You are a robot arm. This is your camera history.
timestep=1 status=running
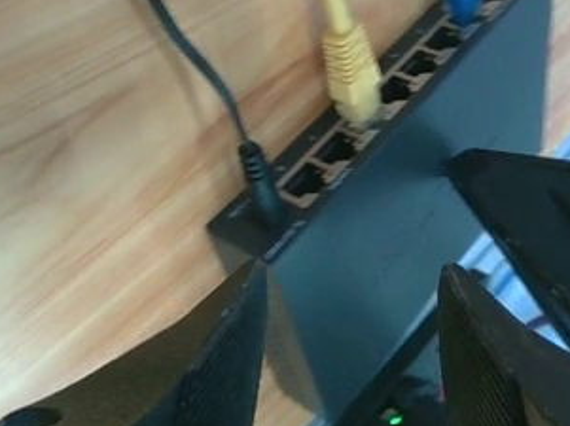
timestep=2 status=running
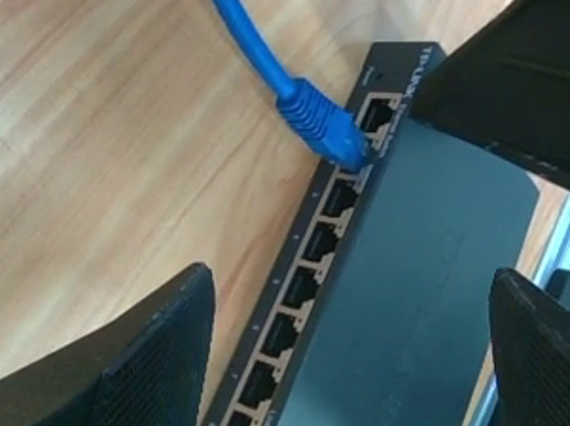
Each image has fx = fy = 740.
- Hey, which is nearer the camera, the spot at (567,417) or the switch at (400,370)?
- the spot at (567,417)
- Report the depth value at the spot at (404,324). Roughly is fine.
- 9 inches
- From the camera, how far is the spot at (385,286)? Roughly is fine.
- 9 inches
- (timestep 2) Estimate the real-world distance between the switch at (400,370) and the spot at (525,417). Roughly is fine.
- 5 inches
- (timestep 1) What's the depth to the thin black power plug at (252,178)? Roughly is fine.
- 7 inches
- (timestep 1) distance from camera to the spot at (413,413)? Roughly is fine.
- 13 inches
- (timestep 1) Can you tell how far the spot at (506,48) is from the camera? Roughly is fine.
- 10 inches
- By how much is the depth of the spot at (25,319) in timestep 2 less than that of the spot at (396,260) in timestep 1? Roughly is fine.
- 3 inches
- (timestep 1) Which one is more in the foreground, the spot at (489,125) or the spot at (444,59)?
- the spot at (444,59)
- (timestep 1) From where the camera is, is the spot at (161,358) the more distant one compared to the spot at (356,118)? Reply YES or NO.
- NO
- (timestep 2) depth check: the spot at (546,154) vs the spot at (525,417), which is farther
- the spot at (546,154)
